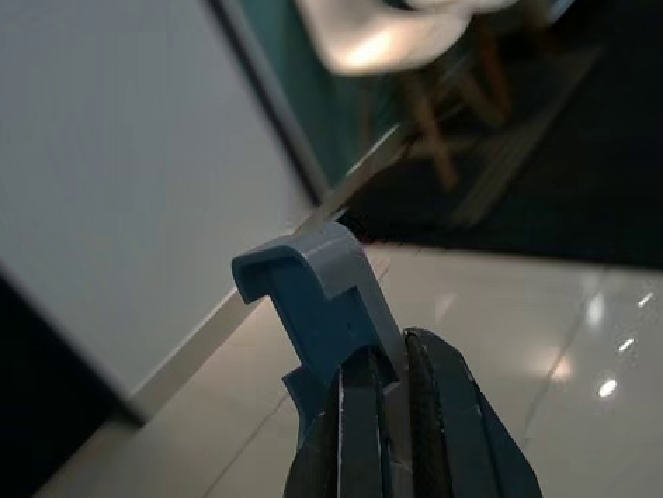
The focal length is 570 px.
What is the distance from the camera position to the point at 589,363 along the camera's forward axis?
0.975 m

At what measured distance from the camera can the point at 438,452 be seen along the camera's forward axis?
0.240ft

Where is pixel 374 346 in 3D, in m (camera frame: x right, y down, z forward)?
(0.008, 0.018, 0.104)

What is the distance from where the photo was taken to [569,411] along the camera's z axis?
92.6 cm

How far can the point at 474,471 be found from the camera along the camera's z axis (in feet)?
0.229

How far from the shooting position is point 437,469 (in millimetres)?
71

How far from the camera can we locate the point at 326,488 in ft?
0.235

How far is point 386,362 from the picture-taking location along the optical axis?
101 mm

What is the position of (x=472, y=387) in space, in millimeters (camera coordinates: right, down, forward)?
(21, 21, 85)

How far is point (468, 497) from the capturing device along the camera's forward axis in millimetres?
67

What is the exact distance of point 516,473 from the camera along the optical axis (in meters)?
0.072

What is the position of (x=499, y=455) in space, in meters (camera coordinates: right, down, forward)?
(0.022, 0.027, 0.074)
